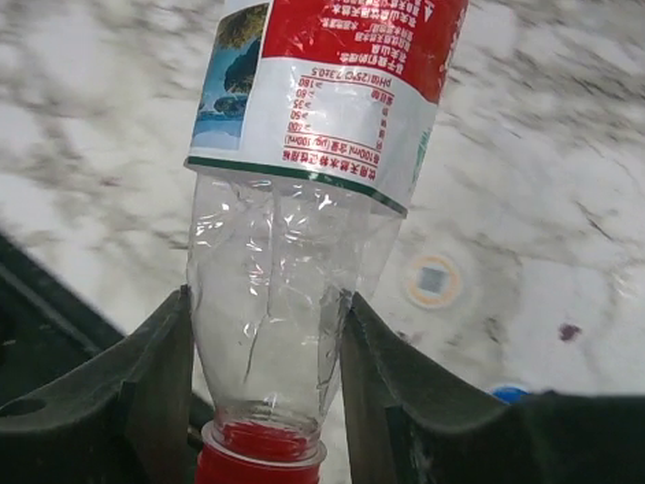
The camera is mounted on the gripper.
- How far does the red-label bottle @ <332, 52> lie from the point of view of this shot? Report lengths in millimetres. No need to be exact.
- around 114 mm
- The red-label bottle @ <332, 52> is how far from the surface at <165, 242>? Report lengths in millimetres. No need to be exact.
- around 248 mm
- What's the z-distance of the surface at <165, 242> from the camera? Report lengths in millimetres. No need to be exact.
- around 337 mm
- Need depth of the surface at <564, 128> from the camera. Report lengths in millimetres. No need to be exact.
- around 272 mm
